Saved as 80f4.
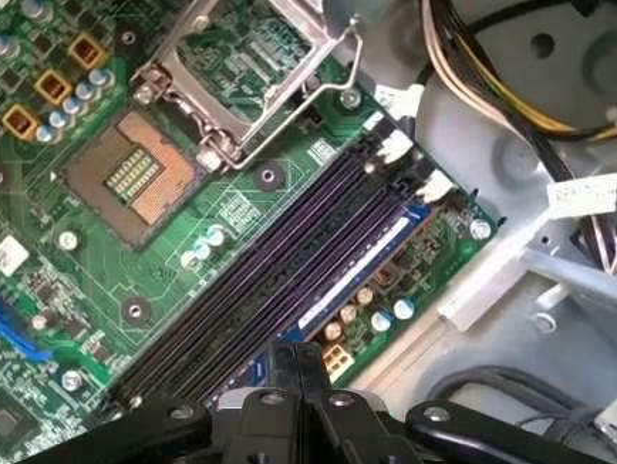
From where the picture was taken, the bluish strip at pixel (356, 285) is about 0.198 m away.
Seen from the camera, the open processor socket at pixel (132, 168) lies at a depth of 0.211 m.
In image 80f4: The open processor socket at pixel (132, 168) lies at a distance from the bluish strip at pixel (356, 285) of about 0.095 m.
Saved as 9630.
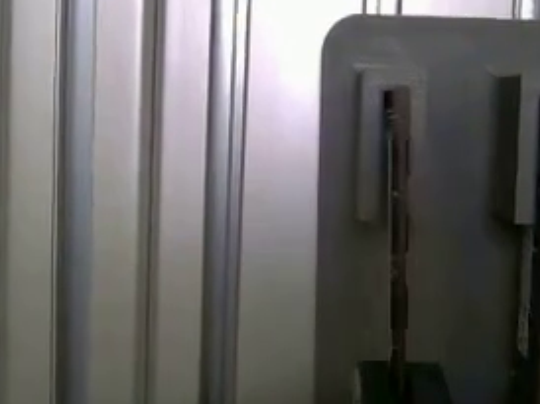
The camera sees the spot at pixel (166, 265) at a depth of 0.210 m.
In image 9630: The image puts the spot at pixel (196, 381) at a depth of 0.213 m.
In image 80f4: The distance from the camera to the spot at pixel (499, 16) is 0.225 m.
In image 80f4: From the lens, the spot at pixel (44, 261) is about 0.213 m away.
